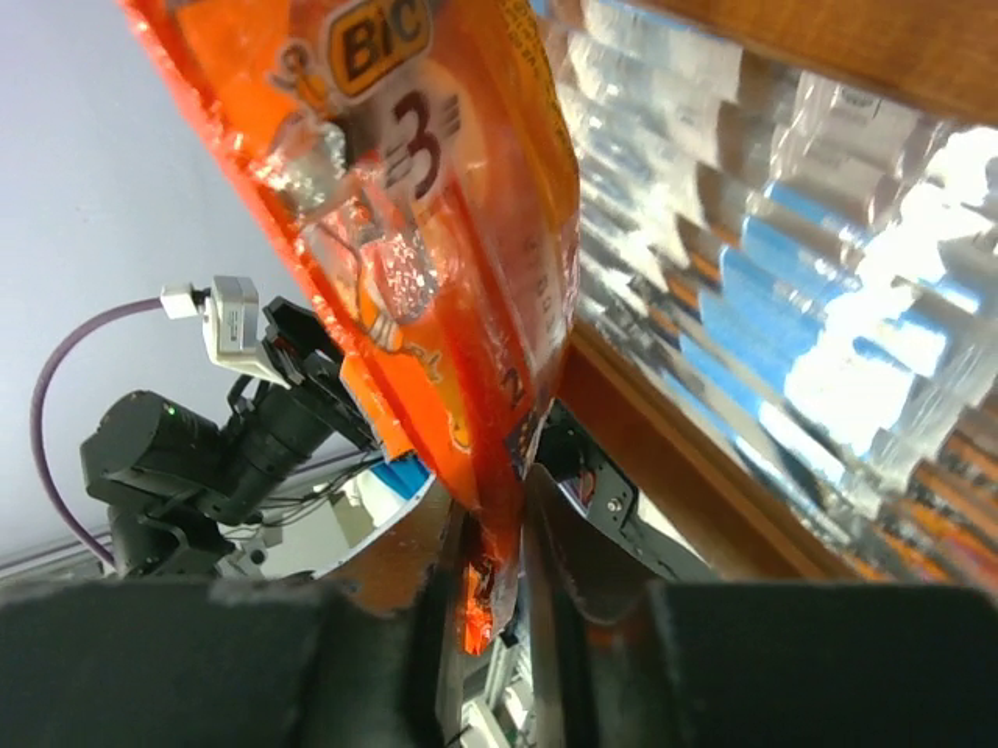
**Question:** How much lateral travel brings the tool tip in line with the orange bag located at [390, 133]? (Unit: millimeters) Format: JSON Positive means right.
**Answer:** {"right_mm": -12}

